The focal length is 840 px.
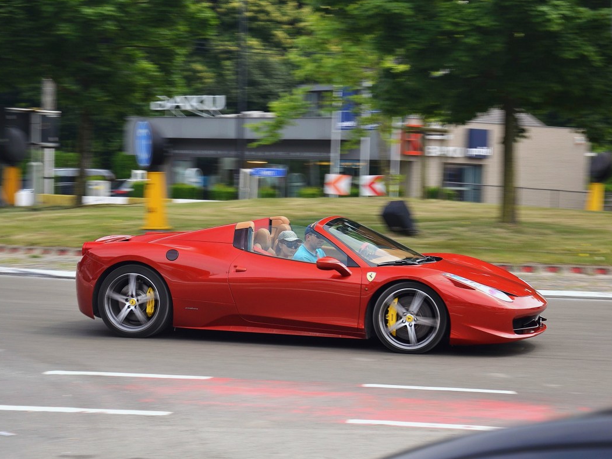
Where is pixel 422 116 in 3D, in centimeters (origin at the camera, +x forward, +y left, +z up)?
(1848, -257, 250)

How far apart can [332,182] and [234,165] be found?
55.9 feet

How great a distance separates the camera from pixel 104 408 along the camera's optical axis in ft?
18.2

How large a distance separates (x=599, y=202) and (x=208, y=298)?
24248 millimetres

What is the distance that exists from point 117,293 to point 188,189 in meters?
35.4

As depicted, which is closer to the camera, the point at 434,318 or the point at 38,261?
the point at 434,318

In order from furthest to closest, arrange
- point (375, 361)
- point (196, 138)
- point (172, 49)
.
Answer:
point (196, 138), point (172, 49), point (375, 361)

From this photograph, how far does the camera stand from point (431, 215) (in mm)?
22598

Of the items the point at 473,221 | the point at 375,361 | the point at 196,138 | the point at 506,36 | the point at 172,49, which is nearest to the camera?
the point at 375,361

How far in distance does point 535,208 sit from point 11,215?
1597 centimetres

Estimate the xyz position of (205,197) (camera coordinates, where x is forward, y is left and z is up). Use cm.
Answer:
(4544, 539, 171)

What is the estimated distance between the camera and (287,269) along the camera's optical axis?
24.6ft

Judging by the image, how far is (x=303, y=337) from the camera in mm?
8084

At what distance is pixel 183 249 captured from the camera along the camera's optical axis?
312 inches

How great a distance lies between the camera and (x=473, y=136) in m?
42.4

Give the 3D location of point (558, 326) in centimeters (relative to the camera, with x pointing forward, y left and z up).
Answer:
(881, -267, -103)

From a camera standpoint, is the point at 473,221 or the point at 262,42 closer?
the point at 473,221

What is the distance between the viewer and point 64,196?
3435cm

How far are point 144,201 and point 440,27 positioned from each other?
71.6 ft

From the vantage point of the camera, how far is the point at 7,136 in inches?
1093

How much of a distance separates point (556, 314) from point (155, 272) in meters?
4.68

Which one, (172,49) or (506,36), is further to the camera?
(172,49)

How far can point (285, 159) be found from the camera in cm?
4799
